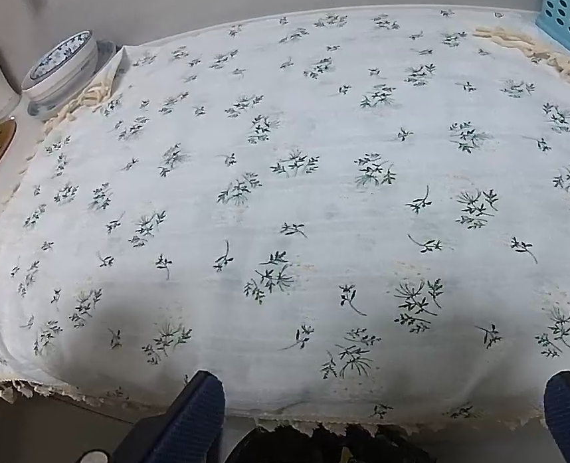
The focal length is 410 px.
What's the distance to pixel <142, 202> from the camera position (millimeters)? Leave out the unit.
432
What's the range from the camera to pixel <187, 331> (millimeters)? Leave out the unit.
330
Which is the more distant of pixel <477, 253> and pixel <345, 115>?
pixel <345, 115>
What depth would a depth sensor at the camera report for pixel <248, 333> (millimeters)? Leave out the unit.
315
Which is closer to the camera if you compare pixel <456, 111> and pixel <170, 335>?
pixel <170, 335>
